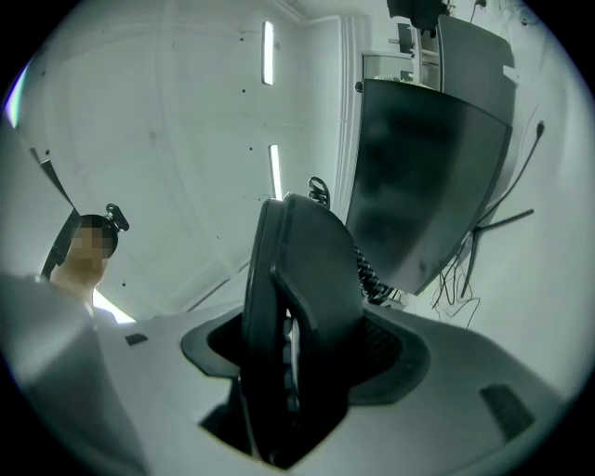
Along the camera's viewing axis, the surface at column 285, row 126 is 2.714 m out.
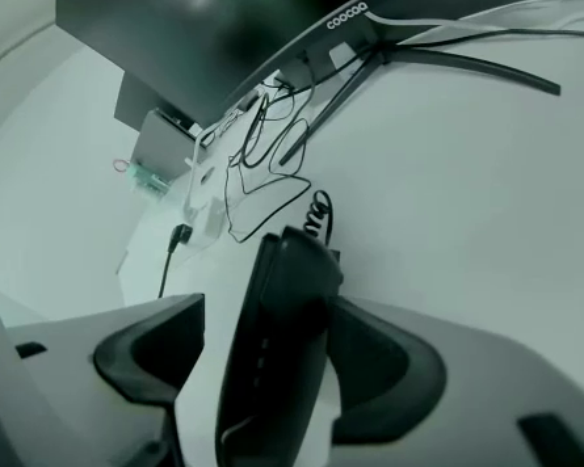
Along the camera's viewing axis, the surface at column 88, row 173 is 0.949 m out.
